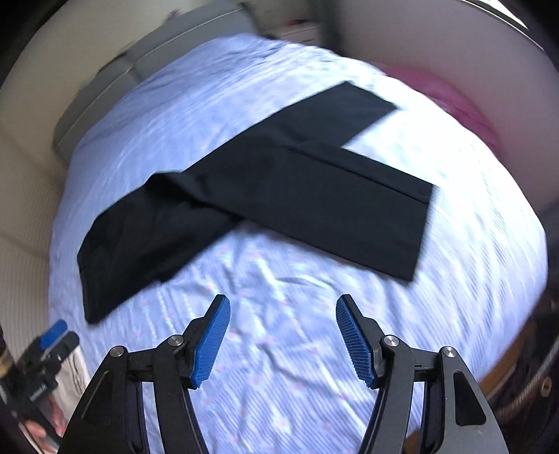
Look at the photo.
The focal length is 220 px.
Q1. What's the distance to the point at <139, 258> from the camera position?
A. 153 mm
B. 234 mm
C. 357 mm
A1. C.

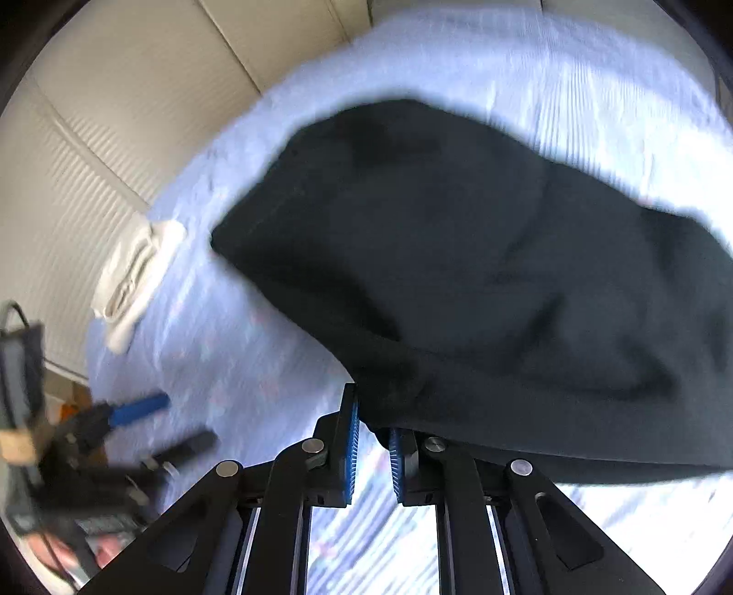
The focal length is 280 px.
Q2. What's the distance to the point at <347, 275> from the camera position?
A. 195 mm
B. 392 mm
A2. A.

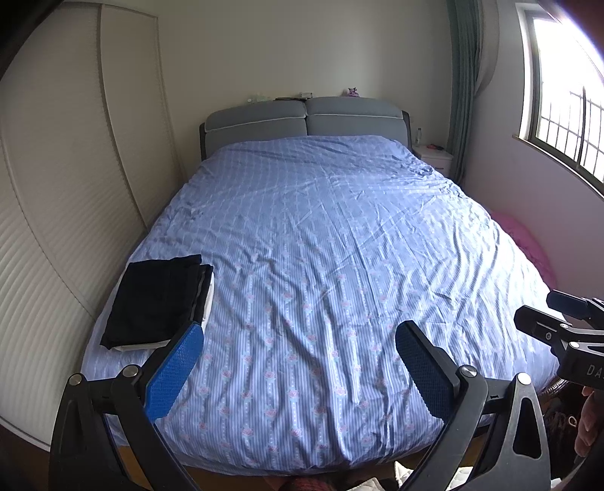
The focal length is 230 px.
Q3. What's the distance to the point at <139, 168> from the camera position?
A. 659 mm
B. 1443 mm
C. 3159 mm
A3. B.

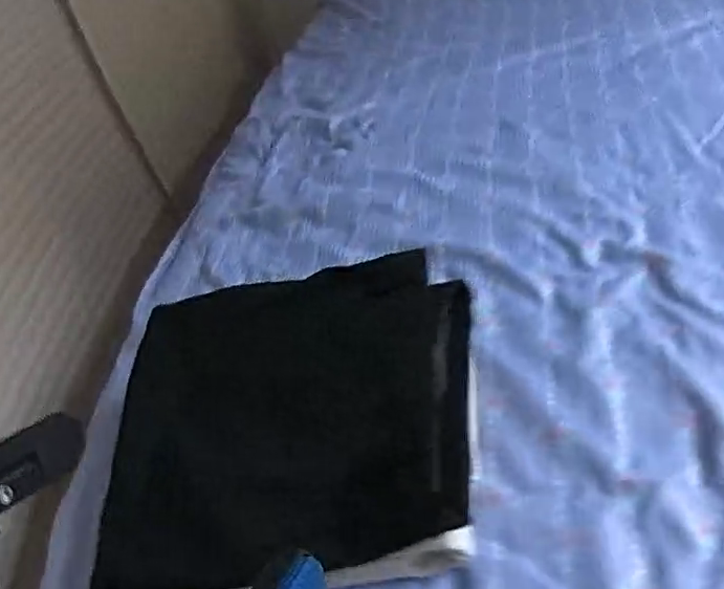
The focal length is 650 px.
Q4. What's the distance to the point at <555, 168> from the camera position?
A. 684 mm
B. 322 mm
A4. A.

